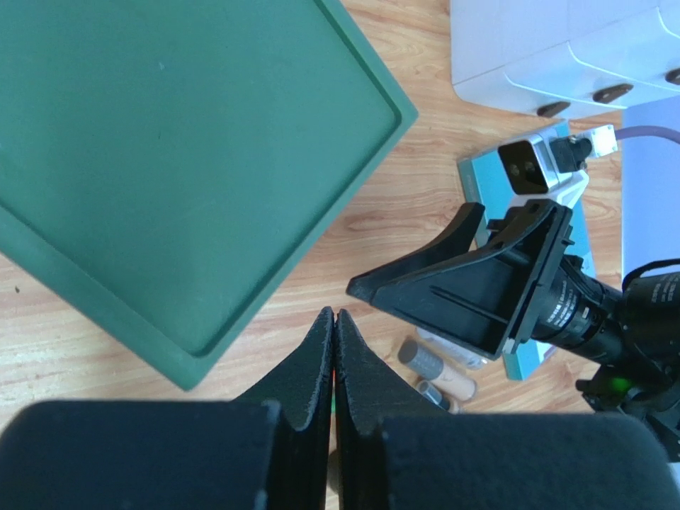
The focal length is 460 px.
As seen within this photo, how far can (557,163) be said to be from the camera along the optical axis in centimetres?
30.6

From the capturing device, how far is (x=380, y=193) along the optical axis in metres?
0.510

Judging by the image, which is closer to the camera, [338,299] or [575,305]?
[575,305]

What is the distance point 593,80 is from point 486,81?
107mm

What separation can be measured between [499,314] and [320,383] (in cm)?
21.1

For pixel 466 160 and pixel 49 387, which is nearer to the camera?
pixel 49 387

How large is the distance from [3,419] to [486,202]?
52.7 cm

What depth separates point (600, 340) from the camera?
1.008 ft

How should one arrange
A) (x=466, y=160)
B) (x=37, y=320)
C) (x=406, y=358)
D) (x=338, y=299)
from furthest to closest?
1. (x=466, y=160)
2. (x=406, y=358)
3. (x=338, y=299)
4. (x=37, y=320)

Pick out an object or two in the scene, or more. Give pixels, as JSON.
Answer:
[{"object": "coloured drawer chest", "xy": [122, 149]}]

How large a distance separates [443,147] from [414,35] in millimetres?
132

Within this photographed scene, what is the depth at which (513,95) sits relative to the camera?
0.540 meters

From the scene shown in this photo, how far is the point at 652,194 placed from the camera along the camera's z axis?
2.466 feet

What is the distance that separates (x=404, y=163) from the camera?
527 mm

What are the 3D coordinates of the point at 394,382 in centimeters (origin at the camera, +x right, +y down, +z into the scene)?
(1.1, 2.5, 9.0)

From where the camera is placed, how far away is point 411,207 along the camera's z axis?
21.05 inches

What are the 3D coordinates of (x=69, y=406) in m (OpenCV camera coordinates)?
(-0.020, 0.011, 0.034)

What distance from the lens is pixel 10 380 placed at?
0.339m
